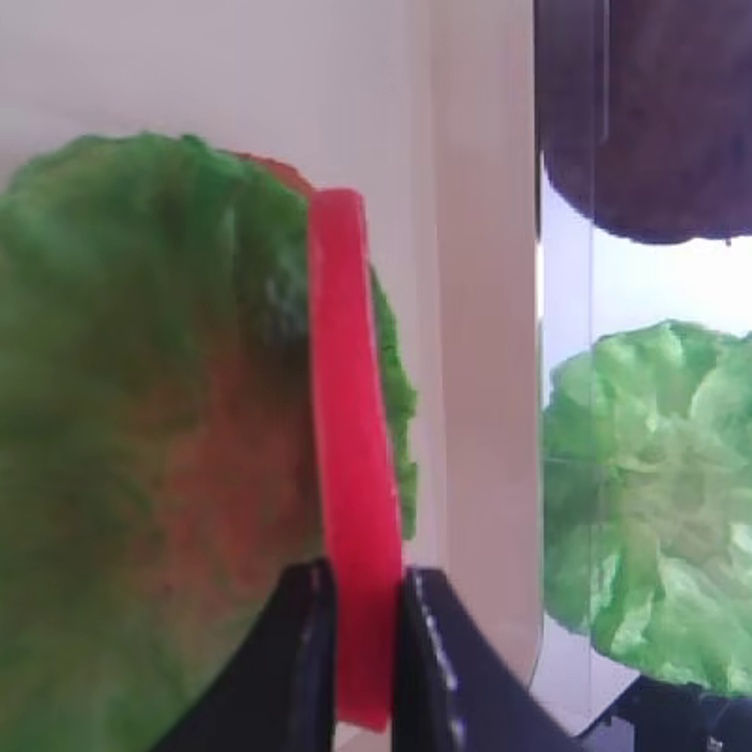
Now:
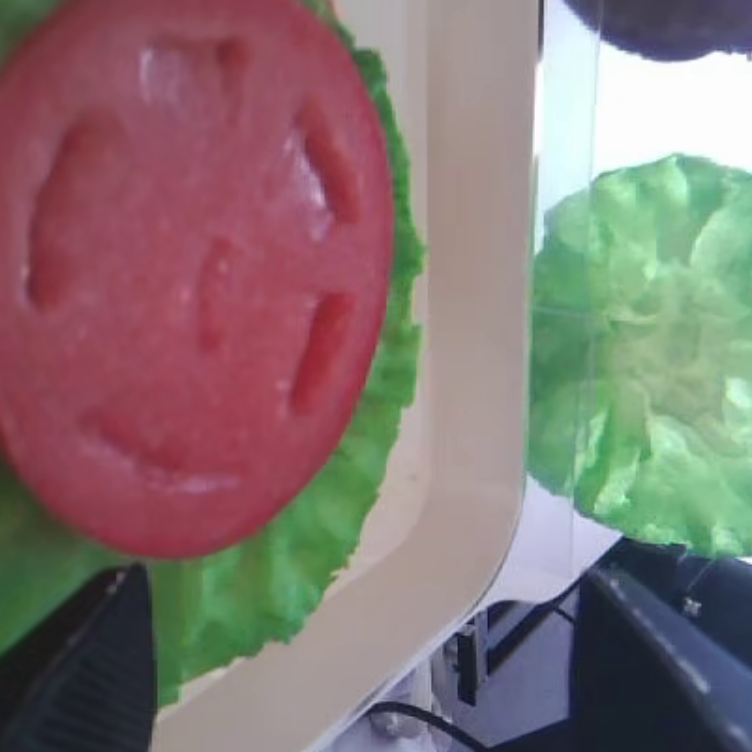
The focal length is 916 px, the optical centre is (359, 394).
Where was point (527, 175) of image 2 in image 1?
[532, 337]
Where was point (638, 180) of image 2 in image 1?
[636, 343]
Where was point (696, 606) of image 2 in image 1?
[719, 746]
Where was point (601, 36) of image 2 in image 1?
[593, 223]
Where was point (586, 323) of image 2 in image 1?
[594, 470]
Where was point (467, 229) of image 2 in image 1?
[482, 389]
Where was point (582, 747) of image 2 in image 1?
on the gripper
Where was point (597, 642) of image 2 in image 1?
on the gripper
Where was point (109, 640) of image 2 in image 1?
on the gripper
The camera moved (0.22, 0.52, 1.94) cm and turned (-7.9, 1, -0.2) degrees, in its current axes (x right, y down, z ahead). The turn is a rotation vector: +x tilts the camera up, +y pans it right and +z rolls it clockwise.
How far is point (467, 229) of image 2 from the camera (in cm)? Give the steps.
In image 1: (482, 389)
Lens distortion: small
Corrected for the turn = (482, 389) rotated by (7.9, -1, 0.2) degrees = (467, 262)
Disparity in y = 262 - 229 = 33 px
Pixels from centre = 262 - 394 = -132 px
Depth = (focal length * move down - pixels from centre * move ahead) / disparity = (916 * 0.52 - (-132) * 1.94) / 33 = (476.32 - (-256.08)) / 33 = 732.4 / 33 = 22.2 cm
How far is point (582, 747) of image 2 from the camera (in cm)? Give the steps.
In image 1: it moves with the camera, so can't triangulate
Estimated depth ≈ 11.5 cm
